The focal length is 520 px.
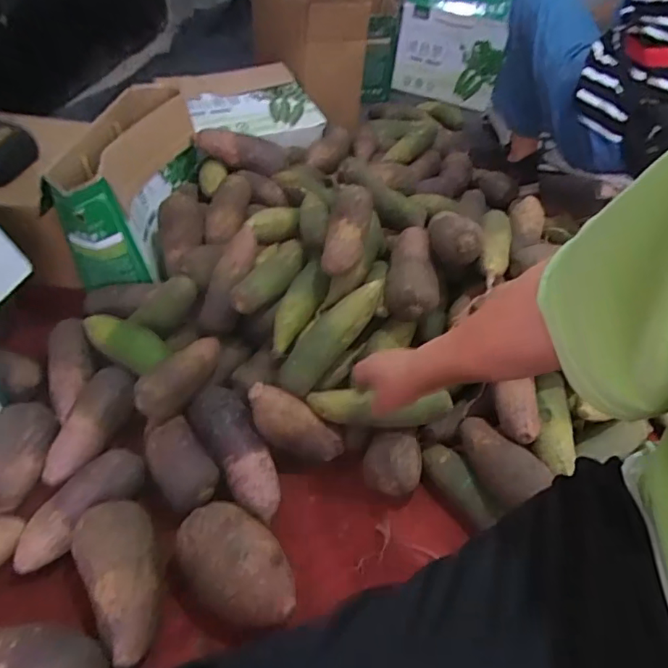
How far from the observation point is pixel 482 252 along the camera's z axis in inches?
29.08

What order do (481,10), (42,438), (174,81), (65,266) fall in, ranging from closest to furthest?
1. (42,438)
2. (65,266)
3. (174,81)
4. (481,10)

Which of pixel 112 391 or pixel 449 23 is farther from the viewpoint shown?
pixel 449 23

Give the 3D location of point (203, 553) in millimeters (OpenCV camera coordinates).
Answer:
(-144, 241, 574)

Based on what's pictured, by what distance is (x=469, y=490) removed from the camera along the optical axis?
67.3 centimetres

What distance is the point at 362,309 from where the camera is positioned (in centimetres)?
75.4

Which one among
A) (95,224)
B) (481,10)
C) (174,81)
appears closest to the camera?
(95,224)

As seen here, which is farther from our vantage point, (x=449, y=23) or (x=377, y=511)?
(x=449, y=23)

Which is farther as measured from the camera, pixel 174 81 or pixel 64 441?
pixel 174 81

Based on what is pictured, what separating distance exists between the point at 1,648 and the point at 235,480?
0.277 meters

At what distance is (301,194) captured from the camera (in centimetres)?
102.6

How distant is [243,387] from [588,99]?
0.801 metres

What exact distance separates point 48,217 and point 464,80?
4.722 ft

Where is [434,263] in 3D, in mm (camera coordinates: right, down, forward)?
(145, -102, 754)

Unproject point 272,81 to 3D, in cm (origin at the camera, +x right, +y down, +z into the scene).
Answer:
(-16.6, -67.6, 139.9)

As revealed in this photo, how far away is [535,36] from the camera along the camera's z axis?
113.7cm

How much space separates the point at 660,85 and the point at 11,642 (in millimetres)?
1170

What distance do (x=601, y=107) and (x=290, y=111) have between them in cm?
72.7

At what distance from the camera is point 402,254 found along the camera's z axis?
75.5 cm

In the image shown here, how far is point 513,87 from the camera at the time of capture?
1.323 metres

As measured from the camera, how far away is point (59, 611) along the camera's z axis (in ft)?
1.914

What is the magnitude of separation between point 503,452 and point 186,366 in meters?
0.428

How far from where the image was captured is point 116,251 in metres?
0.873
